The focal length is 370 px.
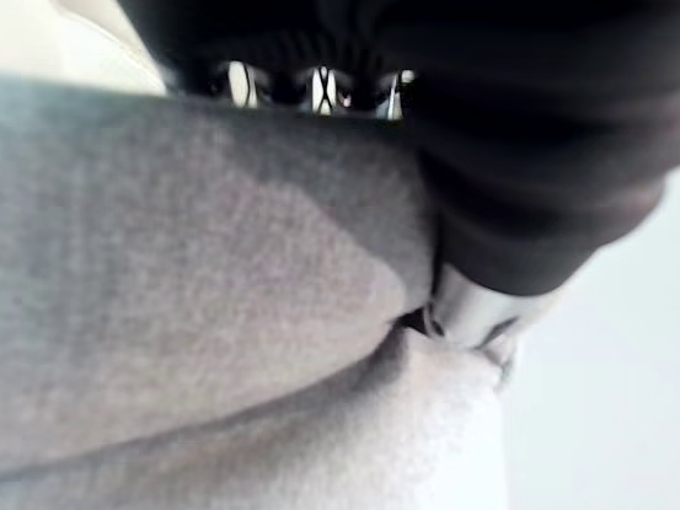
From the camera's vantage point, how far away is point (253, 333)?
0.07 m

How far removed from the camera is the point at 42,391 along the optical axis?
6.3cm

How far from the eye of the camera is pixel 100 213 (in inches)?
2.56

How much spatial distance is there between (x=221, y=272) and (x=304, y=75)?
0.140ft

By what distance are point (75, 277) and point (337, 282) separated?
46 millimetres

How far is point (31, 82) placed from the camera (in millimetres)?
59

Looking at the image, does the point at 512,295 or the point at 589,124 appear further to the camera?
the point at 512,295

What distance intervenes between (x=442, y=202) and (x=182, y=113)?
4.6cm

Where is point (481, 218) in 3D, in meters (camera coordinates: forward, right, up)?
(0.062, 0.024, 0.006)

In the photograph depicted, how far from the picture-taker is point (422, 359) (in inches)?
3.55

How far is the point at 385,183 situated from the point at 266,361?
4.3 centimetres

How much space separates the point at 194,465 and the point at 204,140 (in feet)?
0.21

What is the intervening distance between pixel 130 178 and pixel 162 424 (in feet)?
0.15

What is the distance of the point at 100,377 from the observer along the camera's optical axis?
0.07 metres

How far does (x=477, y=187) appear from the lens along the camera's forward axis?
0.199 ft

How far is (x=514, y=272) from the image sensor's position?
67 mm

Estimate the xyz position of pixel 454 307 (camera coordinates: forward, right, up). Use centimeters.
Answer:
(8.1, 2.5, -1.2)

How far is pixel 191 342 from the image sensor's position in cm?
6.9

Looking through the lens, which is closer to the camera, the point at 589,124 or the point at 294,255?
the point at 589,124

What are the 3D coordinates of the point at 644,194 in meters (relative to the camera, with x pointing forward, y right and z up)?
(0.061, 0.050, 0.010)
